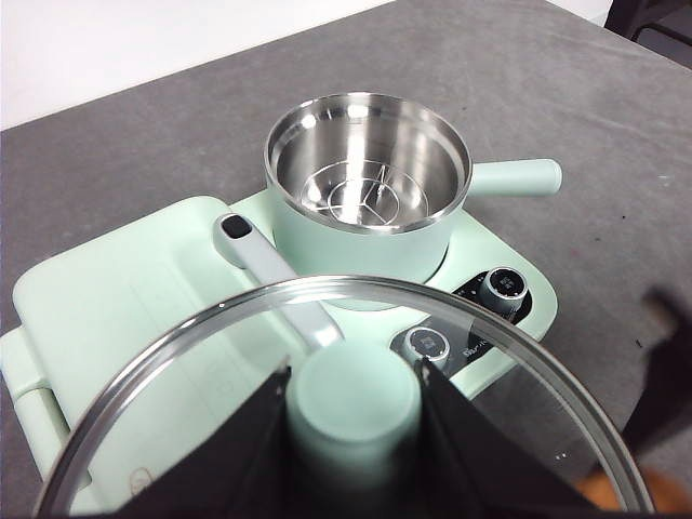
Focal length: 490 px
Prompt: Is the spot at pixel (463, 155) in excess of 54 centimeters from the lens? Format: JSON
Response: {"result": false}

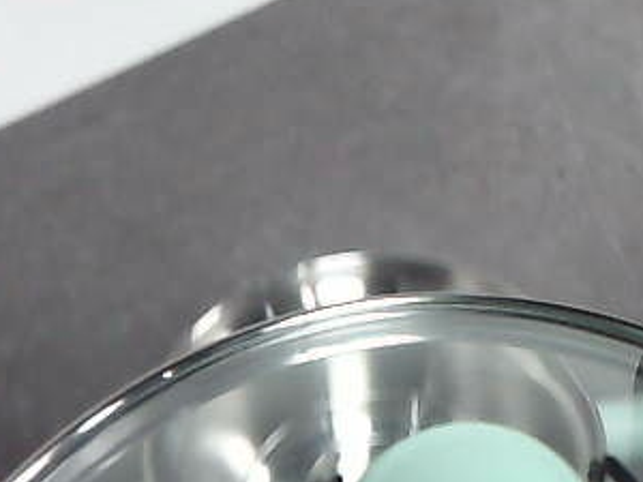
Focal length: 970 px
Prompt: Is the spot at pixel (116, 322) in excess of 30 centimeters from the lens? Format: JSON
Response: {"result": true}

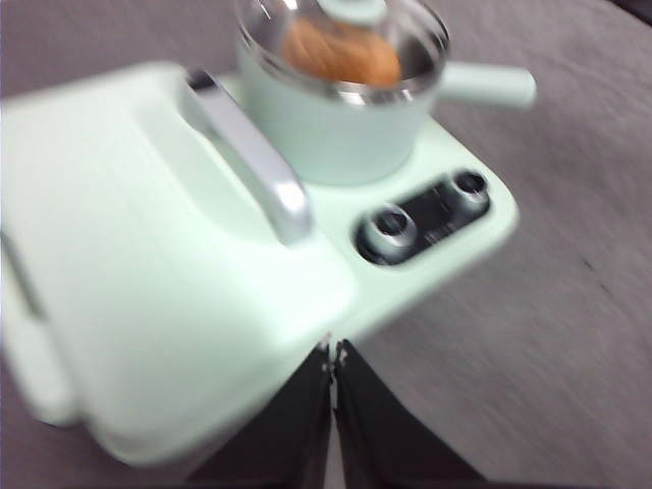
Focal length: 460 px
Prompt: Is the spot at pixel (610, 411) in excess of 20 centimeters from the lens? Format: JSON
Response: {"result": true}

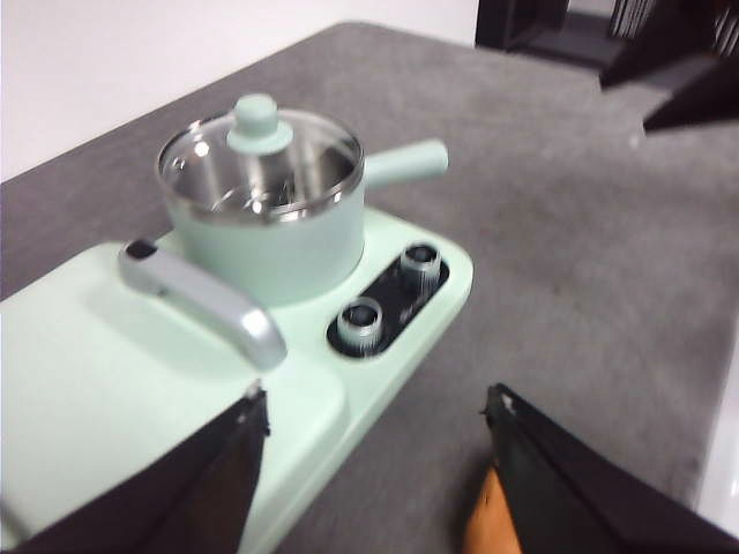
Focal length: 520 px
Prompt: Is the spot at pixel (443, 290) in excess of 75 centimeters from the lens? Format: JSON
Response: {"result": false}

